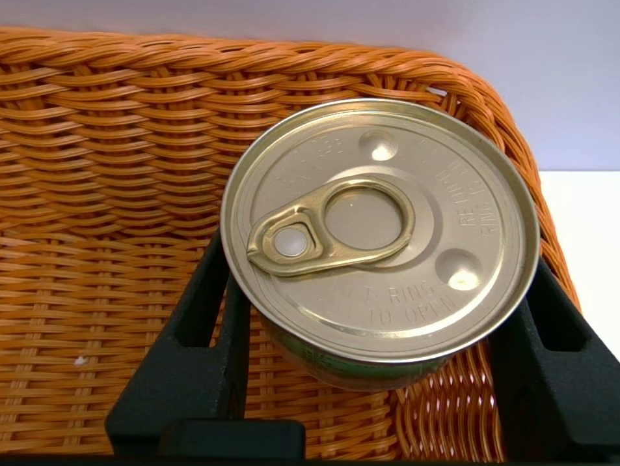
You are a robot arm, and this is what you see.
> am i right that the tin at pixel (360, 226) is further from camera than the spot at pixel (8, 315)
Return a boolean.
False
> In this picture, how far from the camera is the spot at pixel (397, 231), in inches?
3.8 inches.
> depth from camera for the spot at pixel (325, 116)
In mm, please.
112 millimeters.
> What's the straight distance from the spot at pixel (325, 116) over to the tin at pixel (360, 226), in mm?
34 millimeters.
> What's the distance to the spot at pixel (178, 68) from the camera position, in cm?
14.3 centimeters.
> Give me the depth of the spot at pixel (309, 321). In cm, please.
8.7 centimeters.
